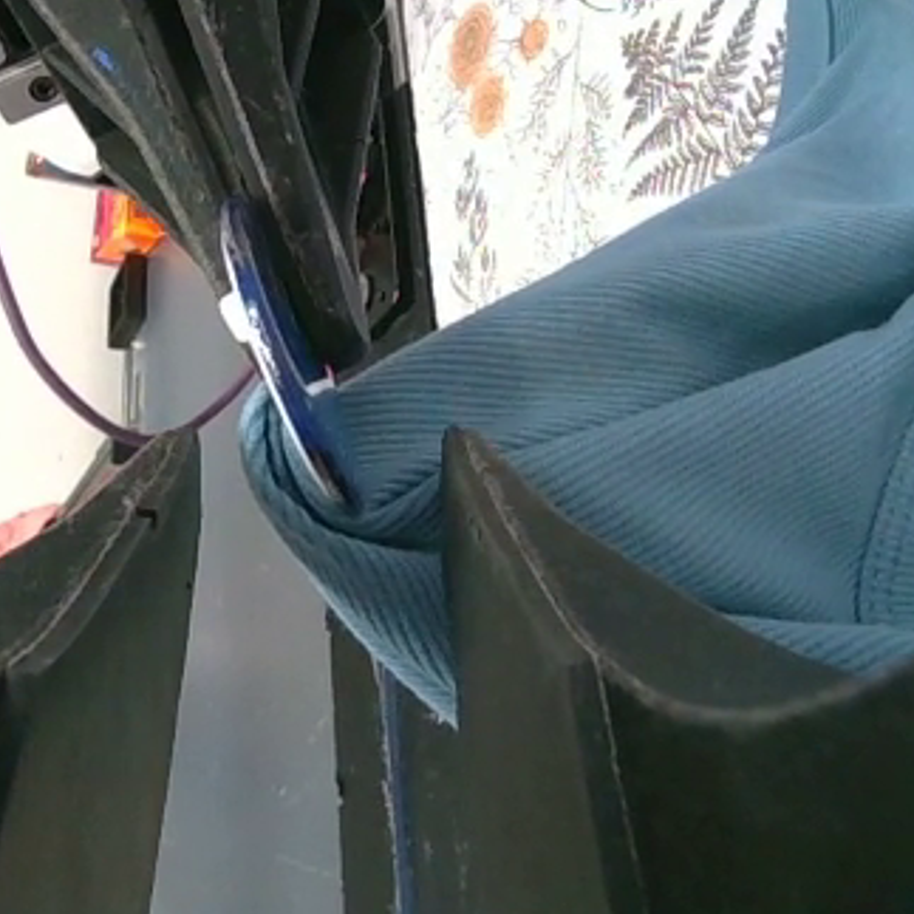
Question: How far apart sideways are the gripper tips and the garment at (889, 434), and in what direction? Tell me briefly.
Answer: Roughly 0.095 m right for the garment at (889, 434).

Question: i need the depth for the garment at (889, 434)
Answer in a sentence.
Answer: The depth is 0.185 m.

